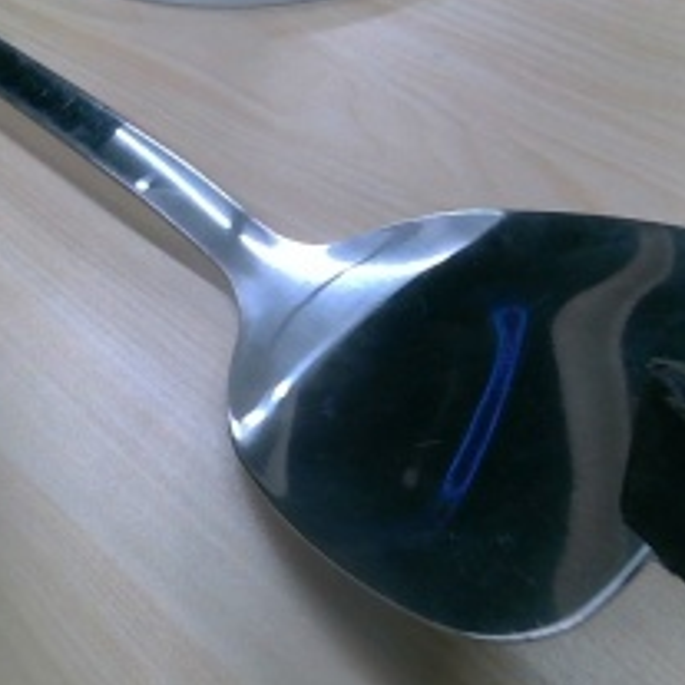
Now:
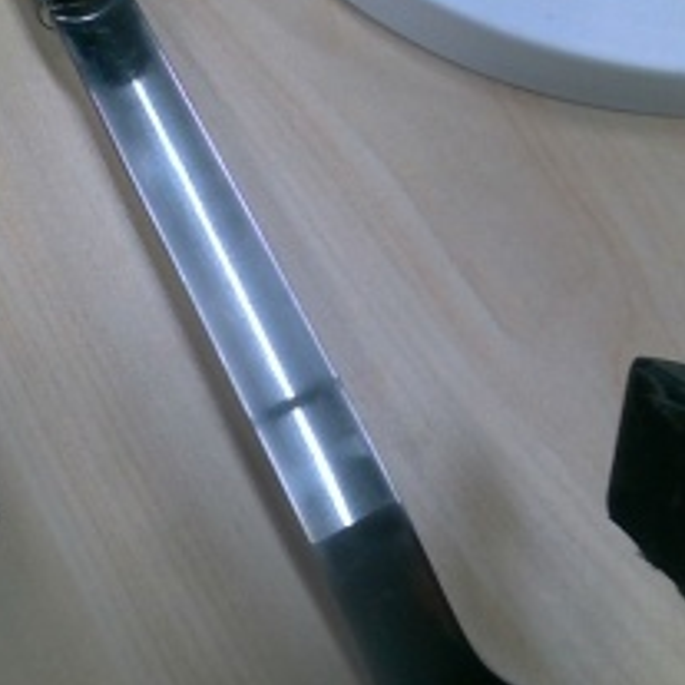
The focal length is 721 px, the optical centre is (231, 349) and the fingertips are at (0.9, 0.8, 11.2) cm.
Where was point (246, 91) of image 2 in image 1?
[91, 55]
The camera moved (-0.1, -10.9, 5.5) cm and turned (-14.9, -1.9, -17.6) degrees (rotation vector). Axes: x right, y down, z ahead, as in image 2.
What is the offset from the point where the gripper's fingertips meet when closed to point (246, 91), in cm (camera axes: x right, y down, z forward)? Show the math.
In image 1: (91, 55)
Lens distortion: small
Without the rotation = (91, 55) rotated by (14.9, 1.9, 17.6) degrees = (237, -223)
Parallax in y = -223 - 91 = -314 px
Pixels from centre = -223 - 349 = -572 px
Depth = (focal length * move down - pixels from centre * move ahead) / parallax = (721 * (-10.9) - (-572) * 5.5) / (-314) = (-7858.9 - (-3146)) / (-314) = -4712.9 / (-314) = 15.0 cm
Right of the camera = (x - centre x) * depth / focal length = (246 - 231) * 15.0 / 721 = 0.3 cm
Down from the camera = (y - centre y) * depth / focal length = (91 - 349) * 15.0 / 721 = -5.4 cm
From the fingertips = (right, down, depth) - fingertips = (0.3, -5.4, 15.0) - (0.9, 0.8, 11.2) = (-0.6, -6.2, 3.8) cm
Is that point where the fingertips would close? no
